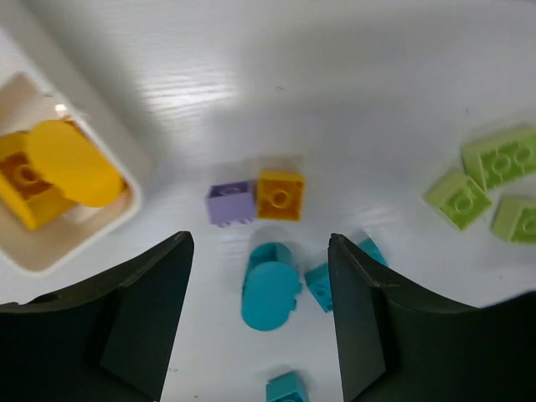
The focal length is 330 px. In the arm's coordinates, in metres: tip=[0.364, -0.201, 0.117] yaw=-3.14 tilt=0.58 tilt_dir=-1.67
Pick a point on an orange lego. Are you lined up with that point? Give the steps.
Orange lego: at (280, 190)
Going straight down, the gripper lands at: (252, 194)
Gap right in the picture ≈ 0.019 m
Gap up in the picture ≈ 0.001 m
Picture right, in the arm's axes = (cos(yaw), sin(yaw)) = (cos(-3.14), sin(-3.14)) = (-1.000, -0.002)
Picture up, in the arm's axes = (-sin(yaw), cos(yaw)) = (0.002, -1.000)
Move = gap right · picture right + gap up · picture up = 0.019 · (-1.000, -0.002) + 0.001 · (0.002, -1.000) = (-0.019, -0.001) m
Goal = tip + move = (0.364, -0.201) + (-0.019, -0.001) = (0.345, -0.202) m
Length of the move = √((-0.019)² + (-0.001)²) = 0.019 m
Lined up (within 0.02 m)? 0.019 < 0.02, so yes
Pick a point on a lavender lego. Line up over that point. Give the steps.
Lavender lego: at (229, 201)
Going straight down, the gripper lands at: (252, 194)
Gap right in the picture ≈ -0.015 m
Gap up in the picture ≈ -0.004 m
Picture right, in the arm's axes = (cos(yaw), sin(yaw)) = (cos(-3.14), sin(-3.14)) = (-1.000, -0.002)
Picture up, in the arm's axes = (-sin(yaw), cos(yaw)) = (0.002, -1.000)
Move = gap right · picture right + gap up · picture up = -0.015 · (-1.000, -0.002) + (-0.004) · (0.002, -1.000) = (0.015, 0.004) m
Goal = tip + move = (0.364, -0.201) + (0.015, 0.004) = (0.379, -0.197) m
Length of the move = √(0.015² + 0.004²) = 0.016 m
Lined up before the move (within 0.02 m)? 0.016 < 0.02, so yes
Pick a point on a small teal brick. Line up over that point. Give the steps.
Small teal brick: at (286, 389)
Going straight down, the gripper lands at: (252, 194)
Gap right in the picture ≈ 0.031 m
Gap up in the picture ≈ -0.192 m
Picture right, in the arm's axes = (cos(yaw), sin(yaw)) = (cos(-3.14), sin(-3.14)) = (-1.000, -0.002)
Picture up, in the arm's axes = (-sin(yaw), cos(yaw)) = (0.002, -1.000)
Move = gap right · picture right + gap up · picture up = 0.031 · (-1.000, -0.002) + (-0.192) · (0.002, -1.000) = (-0.031, 0.192) m
Goal = tip + move = (0.364, -0.201) + (-0.031, 0.192) = (0.333, -0.009) m
Length of the move = √((-0.031)² + 0.192²) = 0.194 m
Lined up before the move (within 0.02 m)? 0.194 ≥ 0.02, so no
